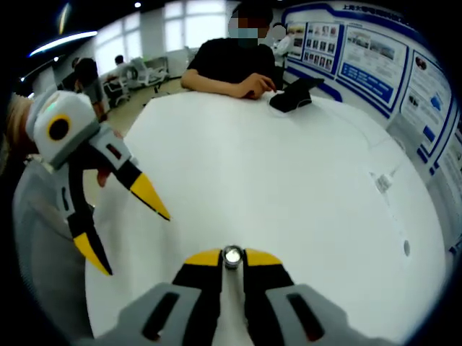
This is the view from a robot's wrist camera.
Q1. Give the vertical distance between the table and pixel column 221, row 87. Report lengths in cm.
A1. ~2.9cm

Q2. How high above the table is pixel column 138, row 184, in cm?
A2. ~8.3cm

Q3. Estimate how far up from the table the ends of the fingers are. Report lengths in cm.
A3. ~4.4cm

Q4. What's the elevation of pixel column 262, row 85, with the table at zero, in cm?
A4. ~5.5cm

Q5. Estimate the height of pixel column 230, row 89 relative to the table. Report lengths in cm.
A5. ~2.9cm

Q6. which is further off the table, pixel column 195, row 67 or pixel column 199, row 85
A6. pixel column 195, row 67

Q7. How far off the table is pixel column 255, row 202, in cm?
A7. ~0.0cm

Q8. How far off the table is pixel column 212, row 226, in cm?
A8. ~0.0cm

